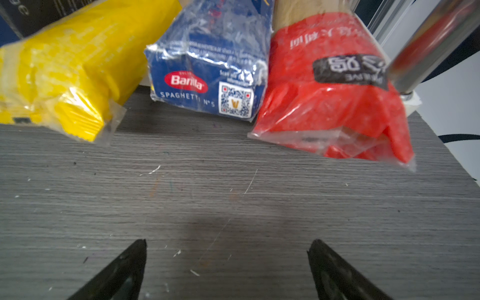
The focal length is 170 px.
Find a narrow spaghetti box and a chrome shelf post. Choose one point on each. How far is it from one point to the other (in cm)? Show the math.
Narrow spaghetti box: at (212, 65), depth ~ 8.6 cm
Chrome shelf post: at (428, 47), depth ~ 11.2 cm
Gap across the image ~ 14.3 cm
Depth gap = 11.2 - 8.6 = 2.6 cm
Straight-line distance = sqrt(gap across the image**2 + depth gap**2) = sqrt(14.3**2 + 2.6**2) = 14.5 cm
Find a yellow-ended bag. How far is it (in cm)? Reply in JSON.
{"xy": [65, 77], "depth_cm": 8.3}
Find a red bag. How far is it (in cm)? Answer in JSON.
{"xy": [332, 99], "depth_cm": 7.5}
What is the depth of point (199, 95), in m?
0.100
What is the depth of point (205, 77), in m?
0.091
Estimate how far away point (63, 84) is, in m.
0.083
